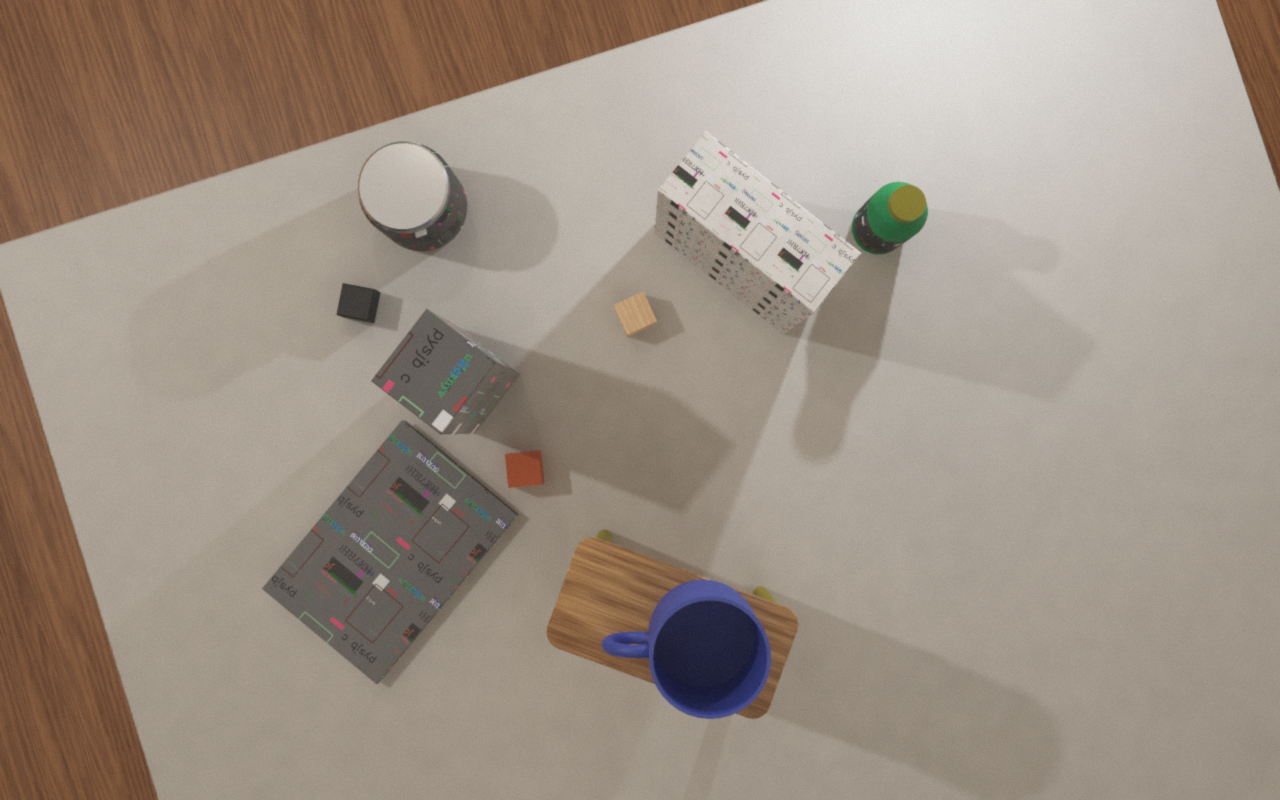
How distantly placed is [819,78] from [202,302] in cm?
61.9

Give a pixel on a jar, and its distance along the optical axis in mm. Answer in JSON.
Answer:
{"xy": [412, 196], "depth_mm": 1153}

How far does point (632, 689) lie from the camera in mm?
1253

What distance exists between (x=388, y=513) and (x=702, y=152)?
45.9cm

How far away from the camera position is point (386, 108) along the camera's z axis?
199.6cm

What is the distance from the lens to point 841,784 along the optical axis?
1251 mm

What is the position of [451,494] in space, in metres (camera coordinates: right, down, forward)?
(-0.175, 0.088, 1.243)

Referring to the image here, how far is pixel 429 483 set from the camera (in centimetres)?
124.3

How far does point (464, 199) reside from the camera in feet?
4.058

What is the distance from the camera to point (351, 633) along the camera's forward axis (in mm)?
1240

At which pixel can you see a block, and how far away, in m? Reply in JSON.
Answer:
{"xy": [524, 469], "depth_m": 1.226}

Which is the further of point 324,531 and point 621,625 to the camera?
point 324,531

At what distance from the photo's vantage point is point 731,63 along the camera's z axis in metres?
1.266

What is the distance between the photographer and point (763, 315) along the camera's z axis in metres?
1.237

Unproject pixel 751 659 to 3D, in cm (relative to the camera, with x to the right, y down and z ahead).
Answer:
(9.0, 21.0, 108.2)

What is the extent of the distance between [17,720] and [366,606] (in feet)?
3.379

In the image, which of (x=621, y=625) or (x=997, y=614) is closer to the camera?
(x=621, y=625)

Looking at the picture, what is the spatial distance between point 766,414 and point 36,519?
1.254 meters
